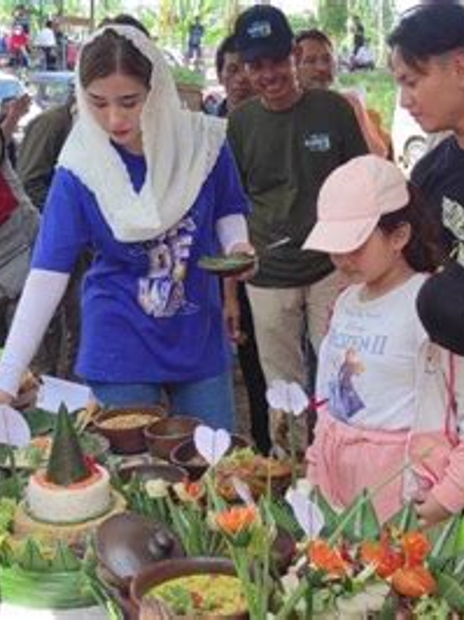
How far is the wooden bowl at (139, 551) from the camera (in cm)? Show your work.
Edge pixels: (99, 568), (166, 524)
True size ≈ 11.1 cm
Apparent size = sqrt((166 - 99)^2 + (568 - 524)^2) = 80 px
Focal length ≈ 1070 px
Distance = focal length * true size / apparent size = 1070 * 11.1 / 80 = 148.5 cm
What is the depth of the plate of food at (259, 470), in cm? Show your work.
Edge pixels: (214, 476), (294, 468)
True size ≈ 13.4 cm
Apparent size = sqrt((294 - 214)^2 + (476 - 468)^2) = 80 px
Distance = focal length * true size / apparent size = 1070 * 13.4 / 80 = 179.2 cm
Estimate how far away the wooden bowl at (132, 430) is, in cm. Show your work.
Edge pixels: (94, 417), (163, 417)
True size ≈ 13.4 cm
Apparent size = 163 - 94 = 69 px
Distance = focal length * true size / apparent size = 1070 * 13.4 / 69 = 207.8 cm
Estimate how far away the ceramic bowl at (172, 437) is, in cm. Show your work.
Edge pixels: (151, 454), (194, 418)
True size ≈ 10.8 cm
Apparent size = sqrt((194 - 151)^2 + (454 - 418)^2) = 56 px
Distance = focal length * true size / apparent size = 1070 * 10.8 / 56 = 206.4 cm
